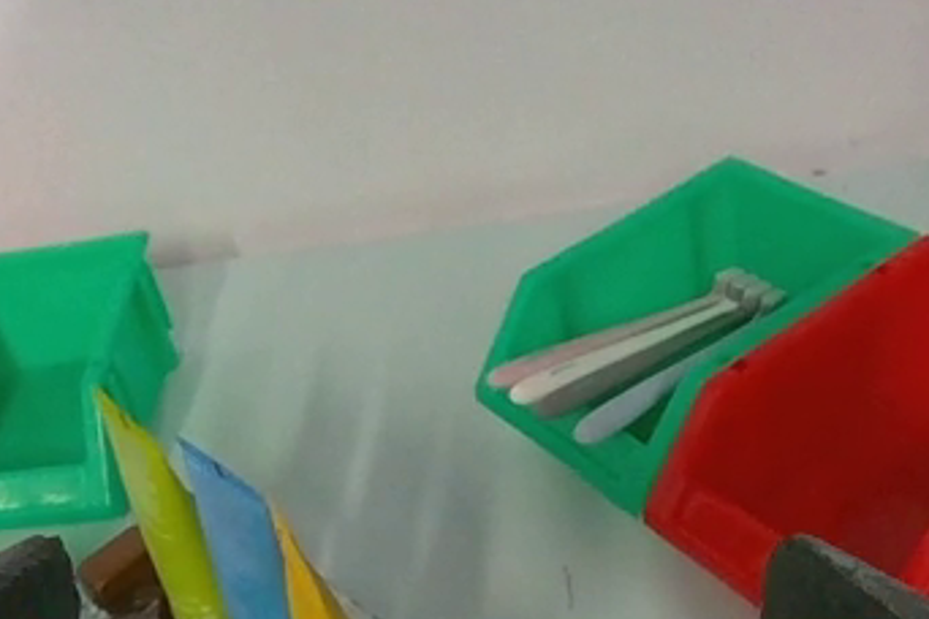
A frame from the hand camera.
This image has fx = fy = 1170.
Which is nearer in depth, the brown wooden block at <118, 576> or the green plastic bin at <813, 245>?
the brown wooden block
